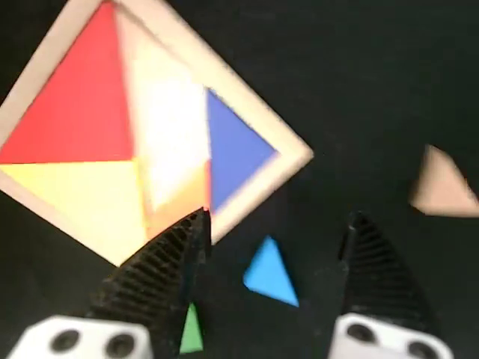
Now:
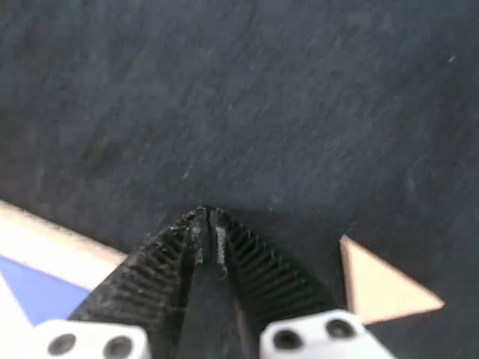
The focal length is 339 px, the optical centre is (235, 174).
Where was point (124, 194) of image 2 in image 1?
[285, 74]
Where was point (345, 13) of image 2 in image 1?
out of view
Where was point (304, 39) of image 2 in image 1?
out of view
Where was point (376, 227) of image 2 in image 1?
[448, 146]
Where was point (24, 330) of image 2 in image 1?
[188, 155]
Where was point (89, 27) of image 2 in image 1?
out of view
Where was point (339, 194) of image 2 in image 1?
[432, 113]
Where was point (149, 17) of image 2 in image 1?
out of view
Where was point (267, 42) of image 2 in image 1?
out of view
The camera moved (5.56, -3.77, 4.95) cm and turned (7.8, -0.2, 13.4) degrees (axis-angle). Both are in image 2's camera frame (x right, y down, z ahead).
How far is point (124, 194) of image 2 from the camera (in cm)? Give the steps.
In image 1: (285, 74)
Lens distortion: small
With the camera's turn undone = (285, 74) rotated by (-7.8, 0.2, -13.4) degrees = (266, 113)
Parallax in x = 266 - 124 = 142 px
Pixels from centre = 266 - 235 = 31 px
Depth = (focal length * move right - pixels from centre * move ahead) / parallax = (339 * 5.56 - 31 * 4.95) / 142 = (1884.84 - 153.45) / 142 = 1731.39 / 142 = 12.2 cm
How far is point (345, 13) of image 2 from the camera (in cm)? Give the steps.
In image 1: out of view, so can't triangulate
Estimated depth ≈ 11.9 cm
